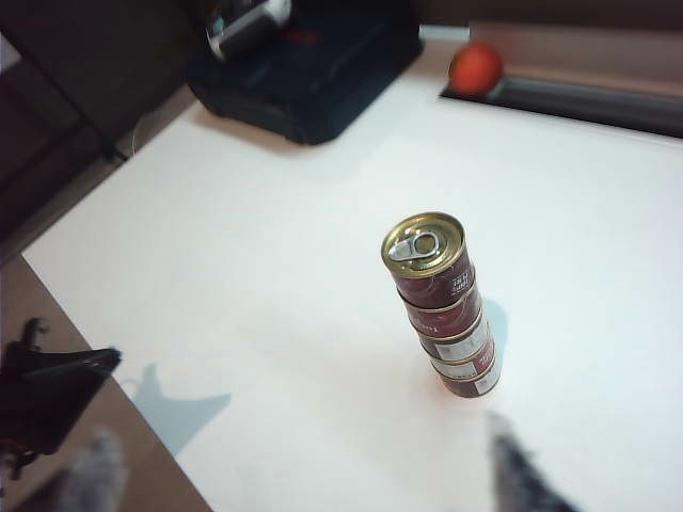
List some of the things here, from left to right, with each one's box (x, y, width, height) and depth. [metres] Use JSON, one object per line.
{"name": "small tin can", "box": [381, 212, 93, 96], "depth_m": 0.304}
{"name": "small tin can", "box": [403, 276, 78, 61], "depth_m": 0.329}
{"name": "small tin can", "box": [417, 308, 74, 54], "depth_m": 0.355}
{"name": "small tin can", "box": [431, 338, 63, 42], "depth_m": 0.378}
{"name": "small tin can", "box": [439, 354, 63, 44], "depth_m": 0.403}
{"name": "red ball", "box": [448, 42, 55, 54], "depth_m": 0.658}

